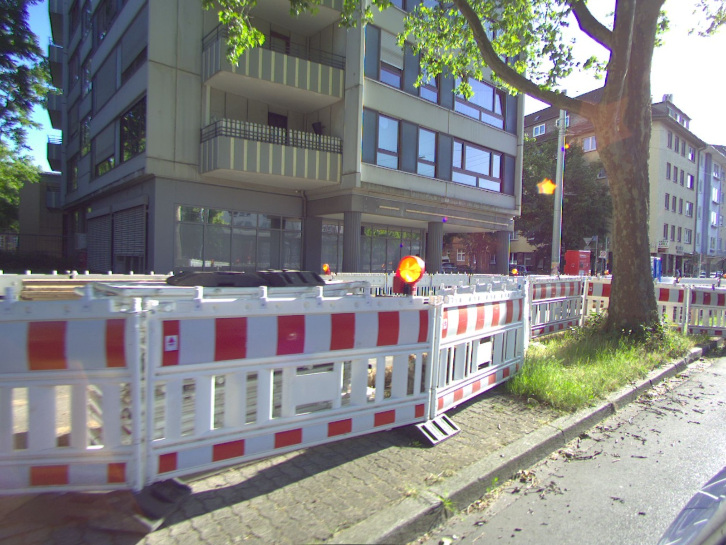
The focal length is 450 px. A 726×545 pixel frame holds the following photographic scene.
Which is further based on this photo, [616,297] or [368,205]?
[368,205]

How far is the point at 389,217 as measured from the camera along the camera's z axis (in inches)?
697

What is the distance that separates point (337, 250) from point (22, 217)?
172 ft

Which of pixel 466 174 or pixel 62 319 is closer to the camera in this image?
pixel 62 319

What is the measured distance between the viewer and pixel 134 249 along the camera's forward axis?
48.3 feet

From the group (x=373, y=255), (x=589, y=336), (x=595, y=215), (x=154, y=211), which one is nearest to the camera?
(x=589, y=336)

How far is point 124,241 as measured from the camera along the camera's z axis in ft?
51.2

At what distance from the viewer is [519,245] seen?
172 ft

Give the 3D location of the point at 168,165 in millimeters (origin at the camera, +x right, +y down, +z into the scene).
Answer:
(-5930, -3150, 13548)

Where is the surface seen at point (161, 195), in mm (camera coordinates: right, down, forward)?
(-6117, -2261, 13514)

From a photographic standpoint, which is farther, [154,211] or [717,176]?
[717,176]

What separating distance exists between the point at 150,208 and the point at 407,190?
8.54 metres

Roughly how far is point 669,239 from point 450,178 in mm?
31404

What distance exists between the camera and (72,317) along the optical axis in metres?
2.34

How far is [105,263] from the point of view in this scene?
17841 mm

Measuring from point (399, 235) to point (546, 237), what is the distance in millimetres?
25930

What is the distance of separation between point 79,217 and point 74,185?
254 centimetres

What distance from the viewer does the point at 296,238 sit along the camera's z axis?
1680 centimetres

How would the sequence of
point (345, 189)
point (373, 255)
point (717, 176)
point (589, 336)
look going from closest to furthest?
point (589, 336), point (345, 189), point (373, 255), point (717, 176)

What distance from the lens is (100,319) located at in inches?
92.3

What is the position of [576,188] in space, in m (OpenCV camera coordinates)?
(18.21, -6.90, 38.85)

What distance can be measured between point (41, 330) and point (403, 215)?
49.5 ft

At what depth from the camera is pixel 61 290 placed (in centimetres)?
735
